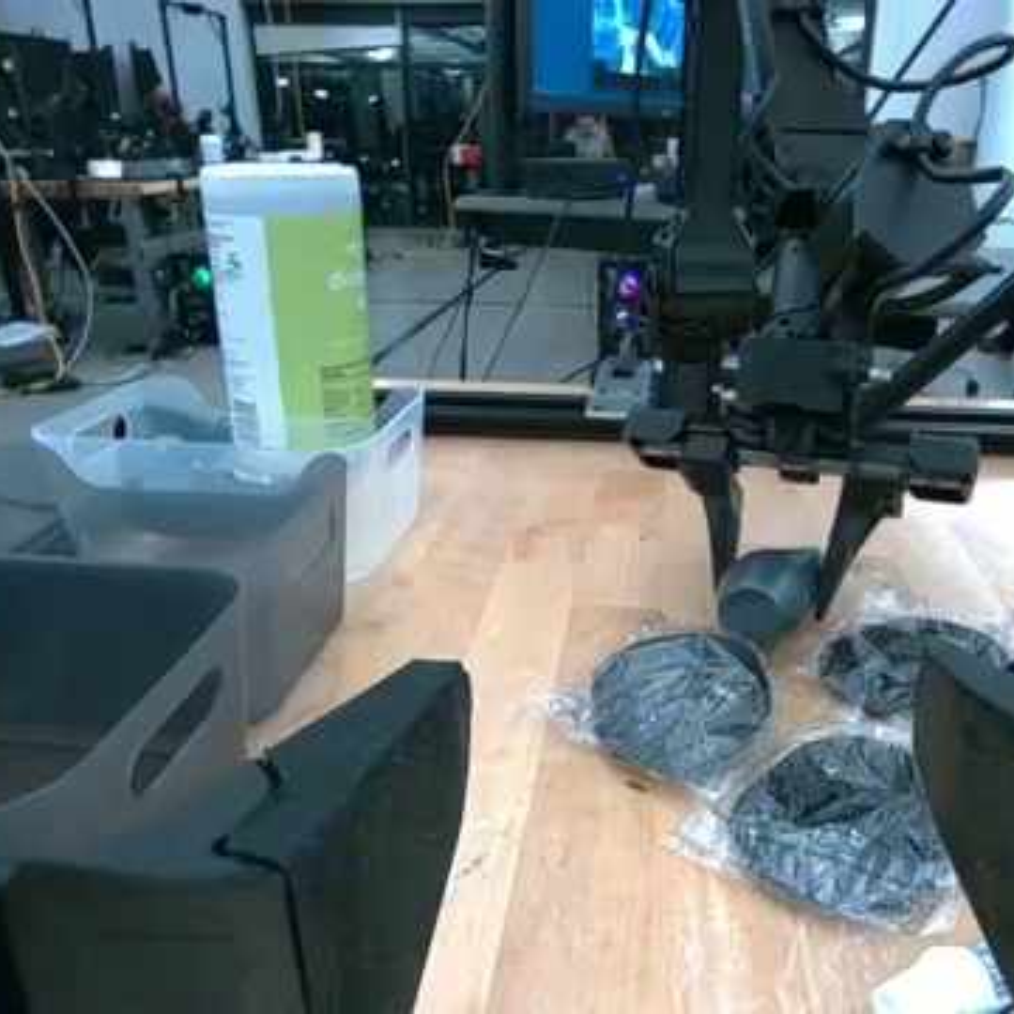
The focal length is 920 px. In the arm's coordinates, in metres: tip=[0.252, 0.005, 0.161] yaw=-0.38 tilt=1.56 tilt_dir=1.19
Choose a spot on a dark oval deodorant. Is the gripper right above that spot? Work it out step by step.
Dark oval deodorant: at (764, 595)
Going straight down, the gripper lands: below the image
Offset right in the image ≈ 0.068 m
Offset up in the image ≈ 0.303 m
Image right, in the arm's axes = (cos(yaw), sin(yaw)) = (cos(-0.38), sin(-0.38)) = (0.929, -0.371)
Image up, in the arm's axes = (-sin(yaw), cos(yaw)) = (0.371, 0.929)
Move = offset right · image right + offset up · image up = 0.068 · (0.929, -0.371) + 0.303 · (0.371, 0.929) = (0.176, 0.256) m
Target = tip + move = (0.252, 0.005) + (0.176, 0.256) = (0.428, 0.261) m
Length of the move = √(0.176² + 0.256²) = 0.311 m
Lined up (within 0.02 m)? 0.311 ≥ 0.02, so no
